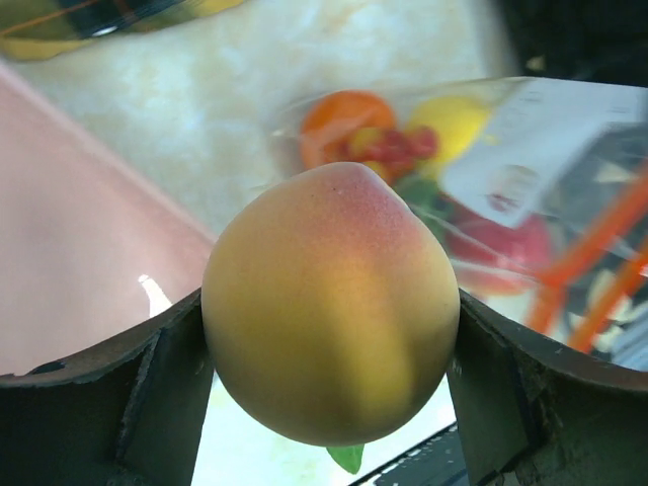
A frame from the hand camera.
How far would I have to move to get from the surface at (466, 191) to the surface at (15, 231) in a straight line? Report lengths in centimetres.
Around 28.4 centimetres, point to point.
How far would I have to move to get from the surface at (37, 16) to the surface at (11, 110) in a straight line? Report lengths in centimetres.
Around 6.4 centimetres, point to point.
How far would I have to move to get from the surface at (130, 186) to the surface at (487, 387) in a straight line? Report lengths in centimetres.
Around 27.9 centimetres, point to point.
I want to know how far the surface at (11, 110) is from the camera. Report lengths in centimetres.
Its depth is about 25.6 centimetres.
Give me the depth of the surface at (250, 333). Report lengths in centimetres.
9.5 centimetres from the camera.
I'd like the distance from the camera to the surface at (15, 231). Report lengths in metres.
Its depth is about 0.258 metres.
